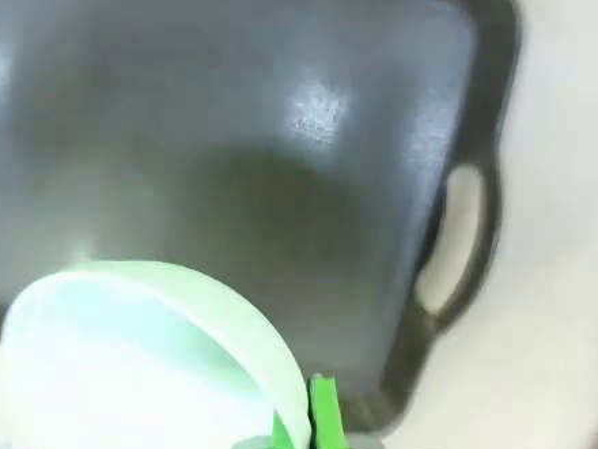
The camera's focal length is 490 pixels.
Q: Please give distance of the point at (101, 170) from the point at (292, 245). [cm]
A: Just about 12.7 cm.
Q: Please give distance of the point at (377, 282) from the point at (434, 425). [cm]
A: Just about 12.2 cm.
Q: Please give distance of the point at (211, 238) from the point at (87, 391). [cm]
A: Just about 14.2 cm.
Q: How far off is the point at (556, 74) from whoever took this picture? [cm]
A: 23.2 cm or so.
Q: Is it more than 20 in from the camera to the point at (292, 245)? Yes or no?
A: No.
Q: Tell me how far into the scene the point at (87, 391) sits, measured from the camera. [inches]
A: About 6.3 in.
